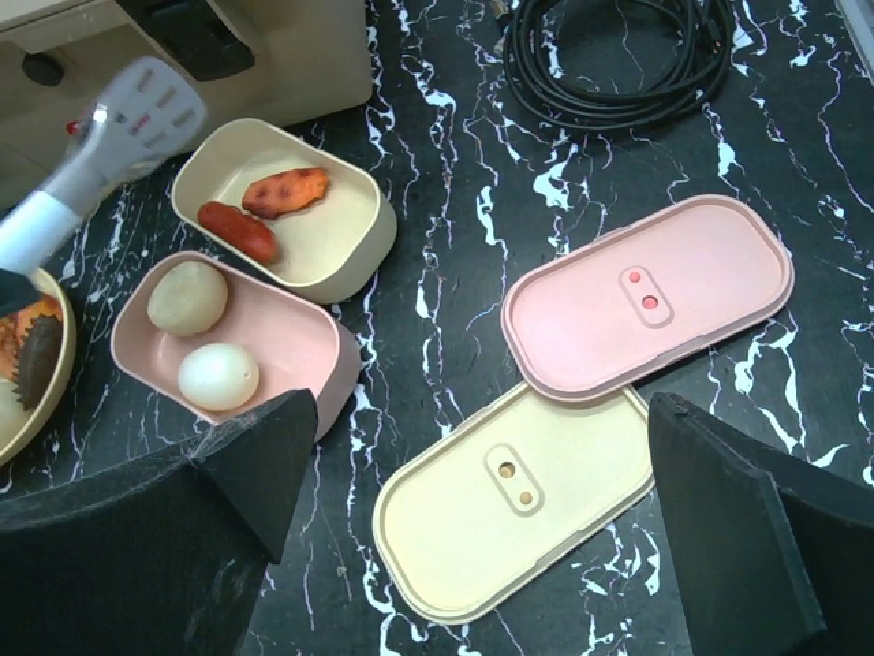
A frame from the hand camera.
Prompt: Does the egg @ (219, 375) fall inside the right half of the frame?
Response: no

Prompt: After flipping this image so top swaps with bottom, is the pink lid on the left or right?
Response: right

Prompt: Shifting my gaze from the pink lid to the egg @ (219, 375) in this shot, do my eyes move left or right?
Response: left

